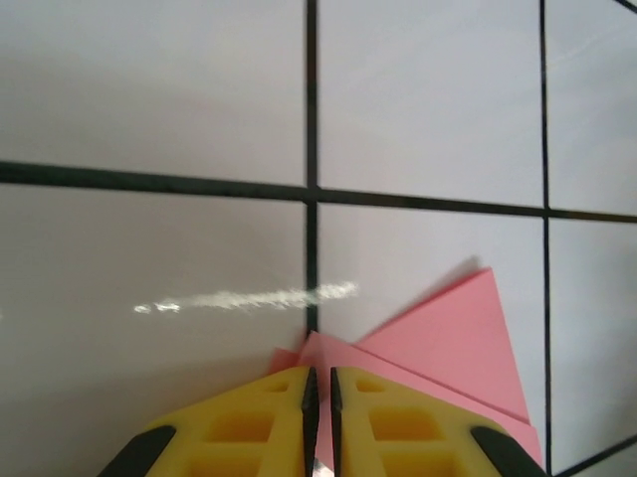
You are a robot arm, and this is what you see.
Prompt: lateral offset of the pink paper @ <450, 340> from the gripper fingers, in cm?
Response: Right: 3.9 cm

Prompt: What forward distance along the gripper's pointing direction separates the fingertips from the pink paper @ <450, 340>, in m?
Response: 0.026 m

